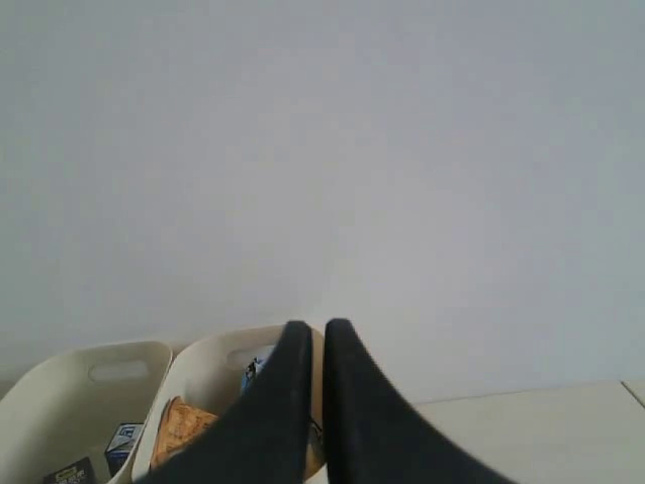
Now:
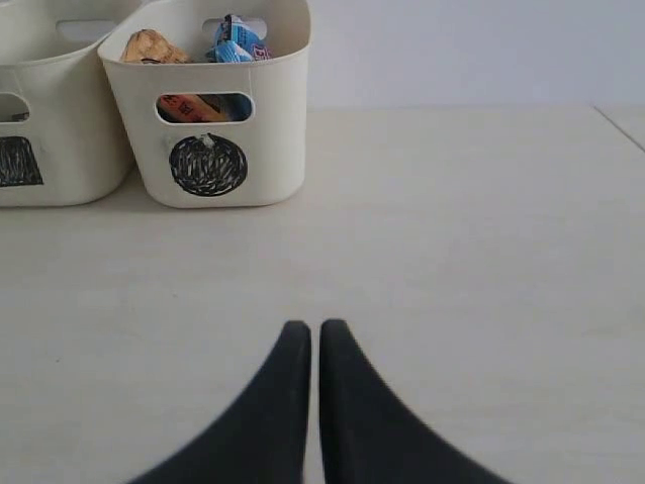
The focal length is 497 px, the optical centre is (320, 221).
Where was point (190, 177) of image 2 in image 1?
out of view
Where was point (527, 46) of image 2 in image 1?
[541, 338]
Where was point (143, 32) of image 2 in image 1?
[172, 408]
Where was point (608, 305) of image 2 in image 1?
out of view
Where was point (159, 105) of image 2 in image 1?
out of view
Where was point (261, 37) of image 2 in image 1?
hidden
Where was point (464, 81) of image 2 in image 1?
[486, 372]
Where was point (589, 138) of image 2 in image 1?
[628, 440]
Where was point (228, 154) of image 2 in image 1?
out of view
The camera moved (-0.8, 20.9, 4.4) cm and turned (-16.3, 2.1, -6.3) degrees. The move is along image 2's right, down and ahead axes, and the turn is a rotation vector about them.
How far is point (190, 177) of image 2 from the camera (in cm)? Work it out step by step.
Same point in image 1: out of view, so can't triangulate
Depth by eye ≈ 45.1 cm
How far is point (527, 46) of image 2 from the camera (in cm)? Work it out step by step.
Same point in image 1: (541, 338)
Lens distortion: small
Corrected for the turn = (541, 338) rotated by (16.3, -2.1, 6.3) degrees = (507, 215)
Shift in y = 215 - 46 = 169 px
Pixels from centre = 215 - 221 = -6 px
Depth = (focal length · move down - pixels from centre · move ahead) / shift = (497 · 20.9 - (-6) · 4.4) / 169 = (10387.3 - (-26.4)) / 169 = 10413.7 / 169 = 61.6 cm
